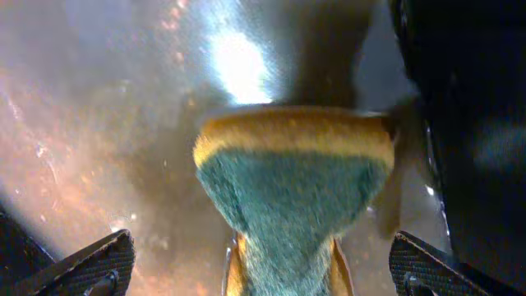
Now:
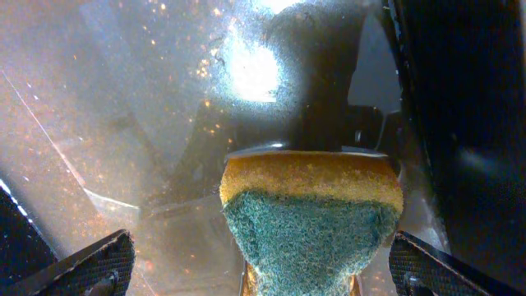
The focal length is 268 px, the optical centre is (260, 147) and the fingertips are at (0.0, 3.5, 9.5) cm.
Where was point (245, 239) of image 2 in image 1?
[226, 204]
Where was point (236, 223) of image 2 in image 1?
[213, 186]
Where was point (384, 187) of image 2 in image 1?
[373, 141]
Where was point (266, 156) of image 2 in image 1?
[245, 115]
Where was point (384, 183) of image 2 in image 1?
[374, 138]
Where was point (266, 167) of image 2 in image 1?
[244, 125]
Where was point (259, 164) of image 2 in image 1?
[236, 123]
